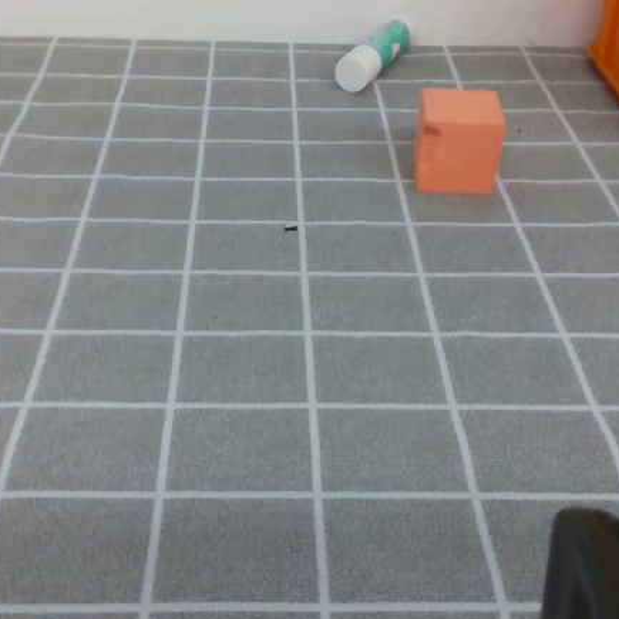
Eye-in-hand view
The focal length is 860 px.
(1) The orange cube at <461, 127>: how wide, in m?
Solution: 0.040
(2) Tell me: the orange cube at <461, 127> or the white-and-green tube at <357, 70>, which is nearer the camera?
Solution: orange cube
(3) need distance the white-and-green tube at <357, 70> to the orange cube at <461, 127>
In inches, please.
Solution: 5.3
